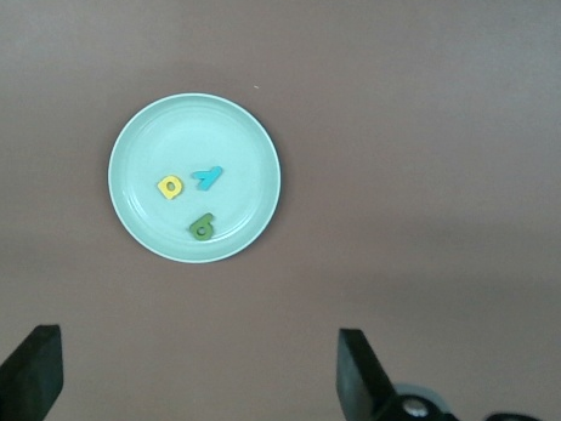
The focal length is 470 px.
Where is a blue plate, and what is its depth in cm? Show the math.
Location: (187, 135)
Edges: (108, 178), (279, 178)
Size in pixels = 279 − 108 = 171 px
Physical size ≈ 19.8 cm
Depth = focal length × physical size ÷ size in pixels = 470 × 19.8 ÷ 171 = 54.4 cm
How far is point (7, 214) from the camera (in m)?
0.583
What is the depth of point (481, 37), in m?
0.529
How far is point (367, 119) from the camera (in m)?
0.547
